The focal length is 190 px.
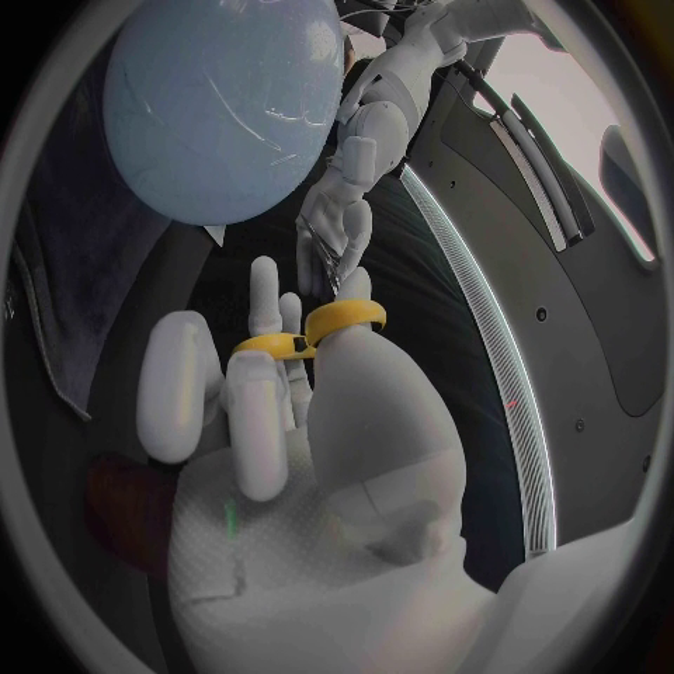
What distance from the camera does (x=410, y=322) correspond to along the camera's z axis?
38.23 inches

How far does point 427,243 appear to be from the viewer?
4.933 ft

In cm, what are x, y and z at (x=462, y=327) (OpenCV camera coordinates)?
(94.1, -5.0, 117.3)

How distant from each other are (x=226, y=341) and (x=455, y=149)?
2.36 m

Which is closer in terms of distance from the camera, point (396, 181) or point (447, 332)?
point (447, 332)

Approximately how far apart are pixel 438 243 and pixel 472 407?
1318mm

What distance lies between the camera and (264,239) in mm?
823

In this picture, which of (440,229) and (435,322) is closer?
(435,322)

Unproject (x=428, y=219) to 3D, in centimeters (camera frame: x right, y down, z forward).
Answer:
(103.2, -99.5, 171.6)

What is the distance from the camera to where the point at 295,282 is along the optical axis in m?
0.78

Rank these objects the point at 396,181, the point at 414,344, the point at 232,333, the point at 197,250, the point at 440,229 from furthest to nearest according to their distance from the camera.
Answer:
the point at 396,181
the point at 440,229
the point at 414,344
the point at 232,333
the point at 197,250

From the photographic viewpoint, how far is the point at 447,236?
59.85 inches

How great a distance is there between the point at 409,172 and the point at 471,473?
103.41 inches

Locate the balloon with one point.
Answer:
(223, 100)

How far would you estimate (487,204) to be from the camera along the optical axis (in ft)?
3.65

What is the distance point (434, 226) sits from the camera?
1654 millimetres

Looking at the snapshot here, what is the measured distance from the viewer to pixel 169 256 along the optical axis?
194 mm

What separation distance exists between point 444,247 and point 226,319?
1837 millimetres
